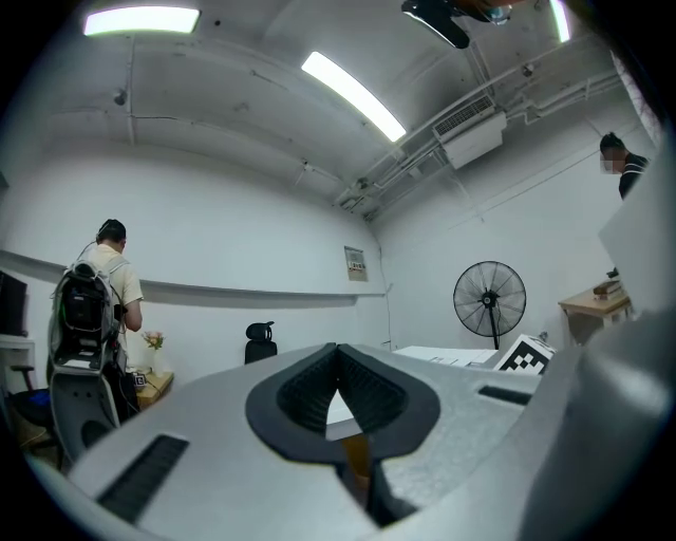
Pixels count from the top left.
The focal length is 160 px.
[INFO] range to the surface at [239, 210] (m): 1.5
[INFO] the surface at [213, 144] depth (from camera) (m): 1.3
[INFO] range offset the surface at [304, 192] behind the surface at [282, 265] (m): 0.6
[INFO] range to the surface at [210, 255] (m): 1.2
